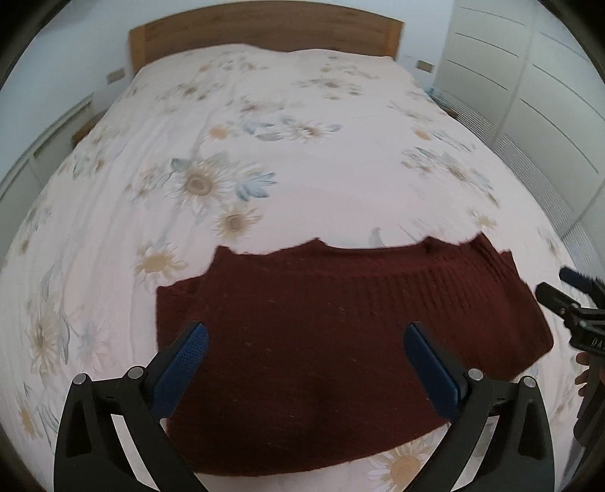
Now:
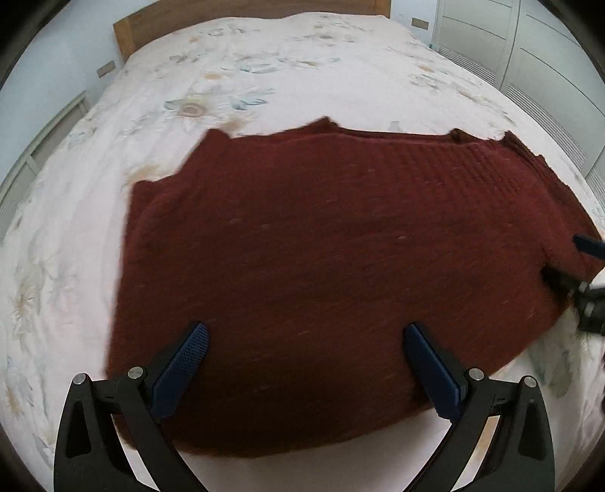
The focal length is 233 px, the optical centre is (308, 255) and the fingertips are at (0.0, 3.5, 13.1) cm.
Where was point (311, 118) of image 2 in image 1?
[304, 234]
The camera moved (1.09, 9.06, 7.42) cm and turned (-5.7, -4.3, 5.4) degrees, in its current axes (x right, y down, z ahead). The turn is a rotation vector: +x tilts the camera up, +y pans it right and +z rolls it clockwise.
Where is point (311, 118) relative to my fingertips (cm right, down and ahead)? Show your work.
Match in image 1: (304, 234)
Lens distortion: too large to triangulate
Depth by eye ≈ 24.9 cm
Right of the camera ≈ 0.3 cm
Down from the camera ≈ -16.7 cm
From the fingertips = (right, down, depth) - fingertips = (0.3, -16.7, 24.9) - (0.0, 3.5, 13.1) = (0.3, -20.2, 11.8) cm
Between the fingers? no
